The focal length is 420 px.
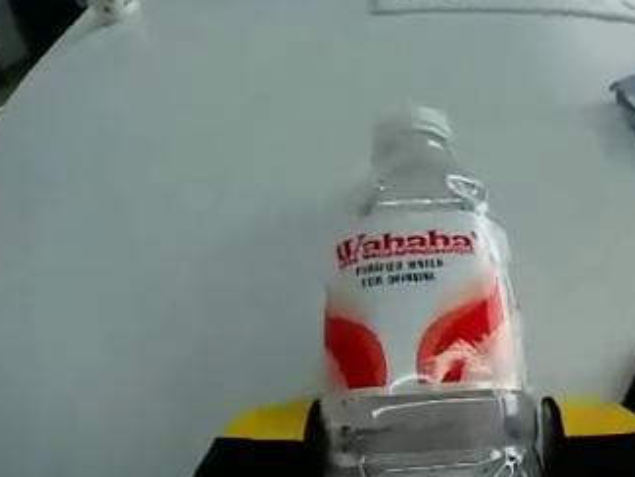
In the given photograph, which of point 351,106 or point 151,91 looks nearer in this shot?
point 351,106

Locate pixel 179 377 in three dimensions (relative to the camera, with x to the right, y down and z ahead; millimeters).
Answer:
(-57, 54, 153)

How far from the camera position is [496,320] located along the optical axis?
88mm

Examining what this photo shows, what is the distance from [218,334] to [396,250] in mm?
92

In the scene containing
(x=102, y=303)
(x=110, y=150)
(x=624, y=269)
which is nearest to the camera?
(x=624, y=269)

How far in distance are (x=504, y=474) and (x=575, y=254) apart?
113 millimetres

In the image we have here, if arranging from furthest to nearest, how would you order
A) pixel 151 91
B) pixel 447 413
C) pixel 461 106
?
pixel 151 91 → pixel 461 106 → pixel 447 413

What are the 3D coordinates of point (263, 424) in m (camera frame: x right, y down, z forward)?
(-0.015, 0.045, 0.095)

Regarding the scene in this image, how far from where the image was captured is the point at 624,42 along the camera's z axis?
240mm

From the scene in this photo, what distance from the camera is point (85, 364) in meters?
0.164

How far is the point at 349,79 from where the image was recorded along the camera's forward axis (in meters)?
0.246

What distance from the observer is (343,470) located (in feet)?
0.273

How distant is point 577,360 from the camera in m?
0.124

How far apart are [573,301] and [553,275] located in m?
0.014

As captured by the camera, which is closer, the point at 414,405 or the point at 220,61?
the point at 414,405

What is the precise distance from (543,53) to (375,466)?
0.279 metres

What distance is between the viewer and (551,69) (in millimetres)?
225

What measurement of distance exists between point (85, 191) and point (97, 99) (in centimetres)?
12.2

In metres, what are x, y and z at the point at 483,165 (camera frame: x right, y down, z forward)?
(0.079, -0.035, 0.185)

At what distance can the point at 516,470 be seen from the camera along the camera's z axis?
0.230 feet

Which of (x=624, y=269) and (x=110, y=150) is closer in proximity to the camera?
(x=624, y=269)

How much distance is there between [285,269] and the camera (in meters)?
0.173
